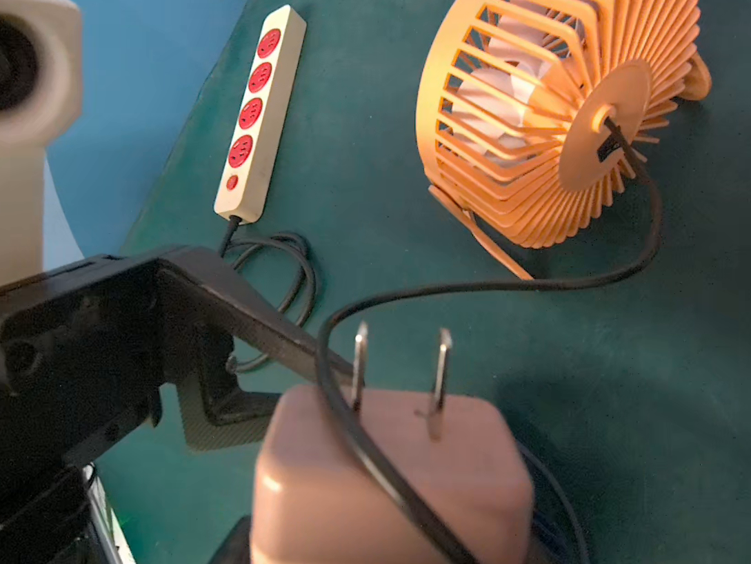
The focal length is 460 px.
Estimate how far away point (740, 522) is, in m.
0.21
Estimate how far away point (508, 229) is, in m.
0.24
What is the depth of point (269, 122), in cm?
51.9
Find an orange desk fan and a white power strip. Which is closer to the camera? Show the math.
Orange desk fan: at (563, 45), depth ≈ 19.9 cm
White power strip: at (255, 141), depth ≈ 50.7 cm
Compare the depths: 19.9 < 50.7
Closer: orange desk fan
